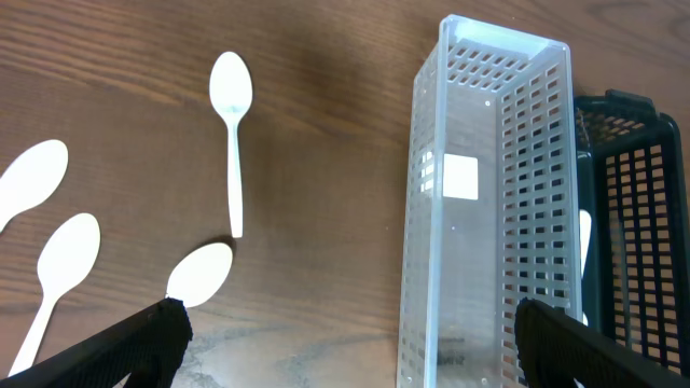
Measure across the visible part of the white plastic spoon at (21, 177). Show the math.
Physical size ≈ 3.8 cm
Opposite edges: (9, 165), (44, 200)
Size in the image = √((44 − 9)² + (200 − 165)²) = 49 px
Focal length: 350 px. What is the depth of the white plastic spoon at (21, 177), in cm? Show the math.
Distance from the camera = focal length × physical size ÷ size in the image = 350 × 3.8 ÷ 49 = 27.1 cm
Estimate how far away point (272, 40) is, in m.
0.35
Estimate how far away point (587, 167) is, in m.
0.40
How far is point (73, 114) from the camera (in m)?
0.30
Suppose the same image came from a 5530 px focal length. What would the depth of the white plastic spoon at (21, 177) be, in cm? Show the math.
Distance from the camera = focal length × physical size ÷ size in the image = 5530 × 3.8 ÷ 49 = 428.9 cm
